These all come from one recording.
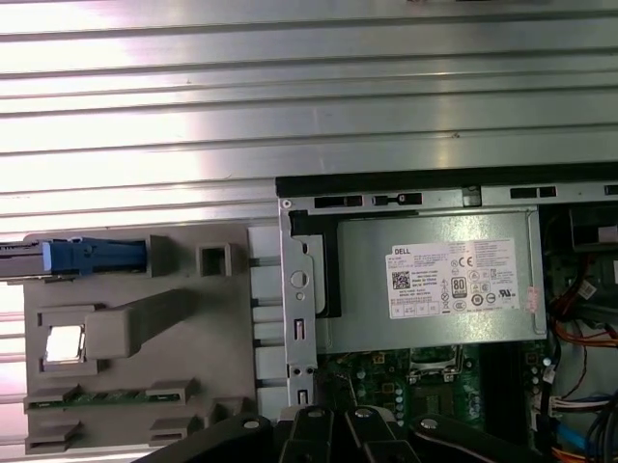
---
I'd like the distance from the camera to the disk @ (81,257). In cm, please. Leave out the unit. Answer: 23.9
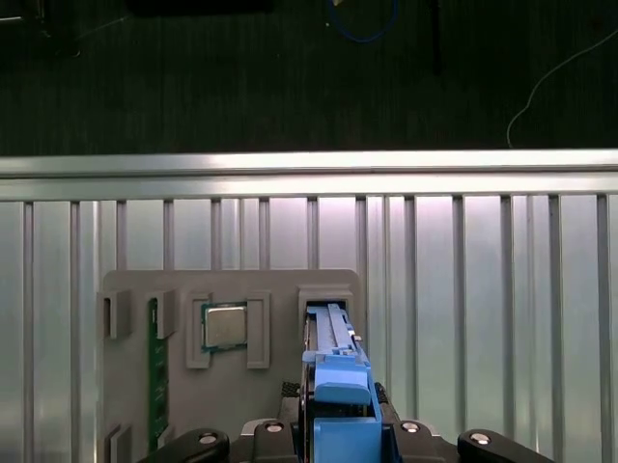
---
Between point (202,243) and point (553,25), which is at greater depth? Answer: point (553,25)
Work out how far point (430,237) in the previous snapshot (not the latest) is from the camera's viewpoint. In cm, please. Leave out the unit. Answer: 22.2
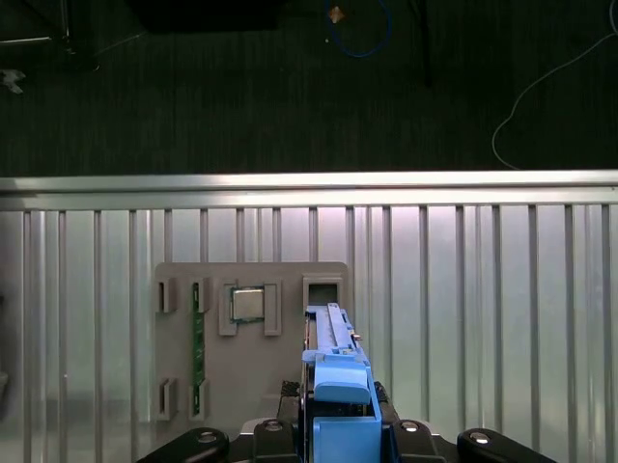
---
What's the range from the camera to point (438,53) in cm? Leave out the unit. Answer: 124.4
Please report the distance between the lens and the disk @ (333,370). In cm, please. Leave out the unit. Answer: 13.6
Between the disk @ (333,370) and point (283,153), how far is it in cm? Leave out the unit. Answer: 116.0
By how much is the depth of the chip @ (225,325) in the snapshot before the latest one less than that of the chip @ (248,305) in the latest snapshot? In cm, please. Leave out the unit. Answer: 10.2
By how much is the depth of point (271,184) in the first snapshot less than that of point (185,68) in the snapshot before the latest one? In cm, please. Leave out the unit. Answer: 76.8
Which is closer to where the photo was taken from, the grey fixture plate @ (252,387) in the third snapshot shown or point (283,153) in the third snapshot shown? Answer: grey fixture plate @ (252,387) in the third snapshot shown
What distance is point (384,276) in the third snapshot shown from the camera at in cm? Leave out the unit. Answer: 41.3
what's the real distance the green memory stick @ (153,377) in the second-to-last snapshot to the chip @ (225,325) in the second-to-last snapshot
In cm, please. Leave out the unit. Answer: 6.4
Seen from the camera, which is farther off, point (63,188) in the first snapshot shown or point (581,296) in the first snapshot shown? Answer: point (63,188) in the first snapshot shown
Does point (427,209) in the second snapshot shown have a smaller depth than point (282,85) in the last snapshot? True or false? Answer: true
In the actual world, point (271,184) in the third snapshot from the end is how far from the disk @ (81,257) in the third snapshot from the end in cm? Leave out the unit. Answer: 18.8
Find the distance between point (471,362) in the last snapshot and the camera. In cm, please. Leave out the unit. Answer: 41.0
